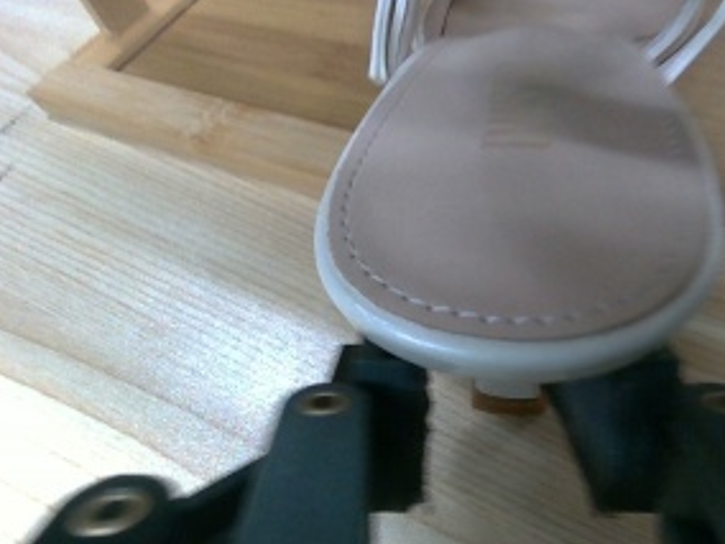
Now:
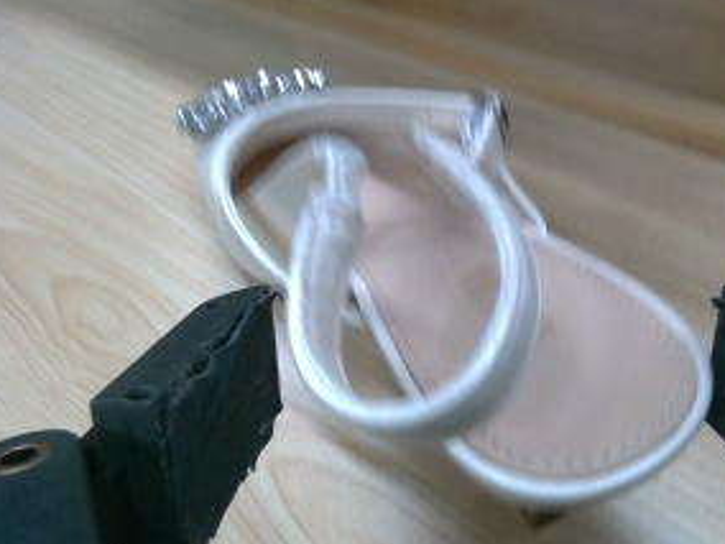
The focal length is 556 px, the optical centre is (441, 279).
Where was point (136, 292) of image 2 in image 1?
out of view
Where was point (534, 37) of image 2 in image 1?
out of view
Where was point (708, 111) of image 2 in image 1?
out of view
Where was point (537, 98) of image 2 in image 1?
out of view
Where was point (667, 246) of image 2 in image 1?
out of view
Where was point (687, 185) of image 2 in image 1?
out of view
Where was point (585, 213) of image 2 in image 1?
out of view
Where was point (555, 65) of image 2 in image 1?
out of view
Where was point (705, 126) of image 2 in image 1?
out of view
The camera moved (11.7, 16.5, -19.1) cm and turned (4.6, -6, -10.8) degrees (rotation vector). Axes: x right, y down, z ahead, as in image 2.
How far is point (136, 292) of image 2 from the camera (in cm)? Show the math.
Match in image 1: out of view, so can't triangulate
Depth by eye ≈ 20.7 cm
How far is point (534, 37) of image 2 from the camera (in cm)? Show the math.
Match in image 1: out of view, so can't triangulate
Depth by eye ≈ 28.6 cm
